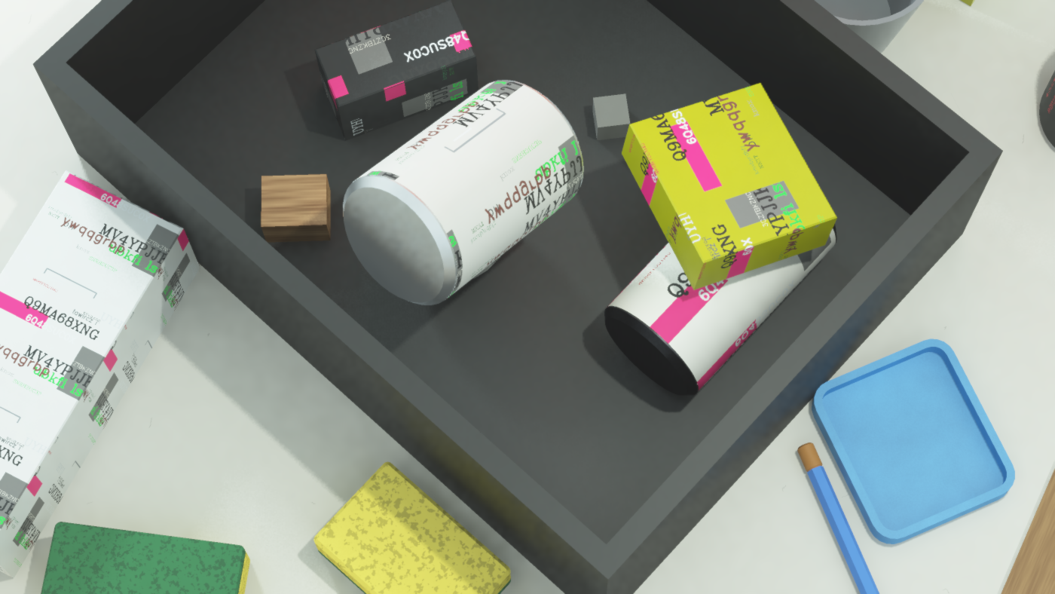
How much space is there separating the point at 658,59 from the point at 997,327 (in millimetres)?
244

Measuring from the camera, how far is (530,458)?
48.61 inches

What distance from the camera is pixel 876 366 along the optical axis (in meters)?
1.240

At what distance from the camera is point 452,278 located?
1.120m

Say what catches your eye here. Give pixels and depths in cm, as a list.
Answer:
- block (610, 117): 128.0 cm
- box (728, 185): 117.5 cm

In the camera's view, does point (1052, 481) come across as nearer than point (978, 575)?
No

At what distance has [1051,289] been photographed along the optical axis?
4.157 ft

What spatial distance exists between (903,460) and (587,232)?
0.214 m

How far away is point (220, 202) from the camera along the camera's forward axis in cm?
115.9

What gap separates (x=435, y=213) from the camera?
110.6 cm

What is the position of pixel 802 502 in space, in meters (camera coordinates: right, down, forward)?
(0.147, 0.110, 1.229)

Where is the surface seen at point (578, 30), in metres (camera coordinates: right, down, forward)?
(0.029, -0.153, 1.318)

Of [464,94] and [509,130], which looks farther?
[464,94]

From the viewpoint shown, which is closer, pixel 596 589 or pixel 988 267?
pixel 596 589

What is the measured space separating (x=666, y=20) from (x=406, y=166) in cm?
26.1

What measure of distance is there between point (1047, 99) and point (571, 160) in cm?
29.0

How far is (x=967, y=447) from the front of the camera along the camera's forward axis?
4.051 feet

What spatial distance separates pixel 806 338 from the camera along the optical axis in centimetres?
113.3
